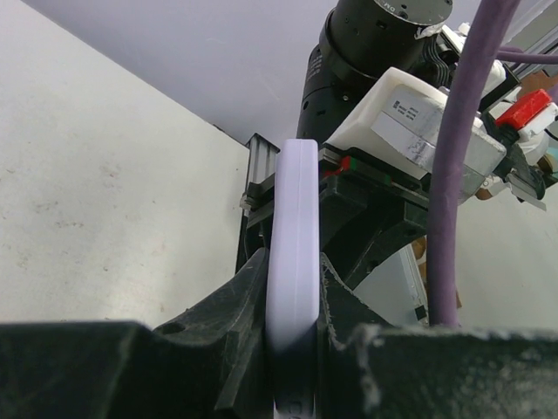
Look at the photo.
Question: How far from the spot at column 116, row 80 is the spot at column 545, row 278? In centimeters, please. Use a full sentence.
Answer: Between the spot at column 545, row 278 and the spot at column 116, row 80, the distance is 236.2 cm.

Question: quick check: the spot at column 370, row 181 or the spot at column 116, row 80 closer to cam? Use a full sentence.
Answer: Measured from the camera, the closer of the spot at column 370, row 181 and the spot at column 116, row 80 is the spot at column 370, row 181.

Question: What distance is the spot at column 506, row 211 from the camera at? In centimeters, please. Use a full sentence.
Answer: The camera's distance to the spot at column 506, row 211 comes out to 245.2 cm.

Question: What's the distance from my viewpoint to the spot at column 545, row 278? In centimeters, please. Use a full sentence.
Answer: The camera's distance to the spot at column 545, row 278 comes out to 204.7 cm.

Question: Let me know the depth of the spot at column 244, row 88. In centimeters, please. Use a full sentence.
Answer: The depth of the spot at column 244, row 88 is 79.6 cm.

